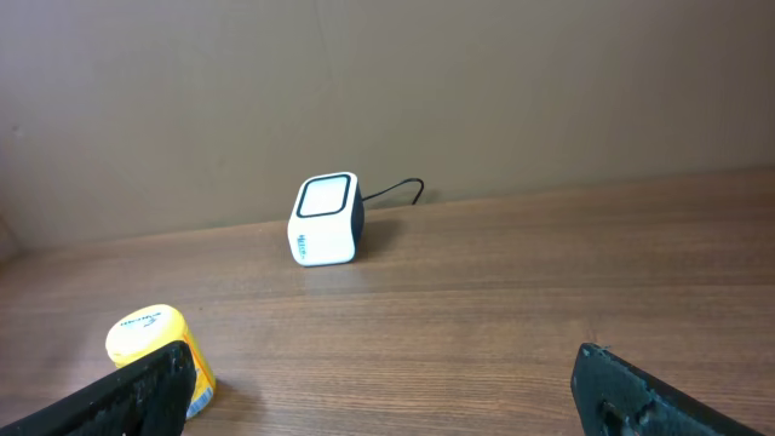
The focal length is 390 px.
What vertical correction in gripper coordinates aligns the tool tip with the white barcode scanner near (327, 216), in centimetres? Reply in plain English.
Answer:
Shift 14.4 centimeters down.
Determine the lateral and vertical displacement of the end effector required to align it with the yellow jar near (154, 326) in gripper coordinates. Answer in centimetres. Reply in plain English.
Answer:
Shift 19.3 centimeters left and 14.7 centimeters down.
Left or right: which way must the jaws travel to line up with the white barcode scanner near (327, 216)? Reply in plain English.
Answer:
My answer: left.
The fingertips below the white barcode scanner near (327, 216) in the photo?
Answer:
Yes.
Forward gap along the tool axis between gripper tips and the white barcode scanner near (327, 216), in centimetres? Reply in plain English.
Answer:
40.1 centimeters in the pointing direction.
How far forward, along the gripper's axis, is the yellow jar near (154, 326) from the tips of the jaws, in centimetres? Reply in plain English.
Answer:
18.5 centimeters in the pointing direction.
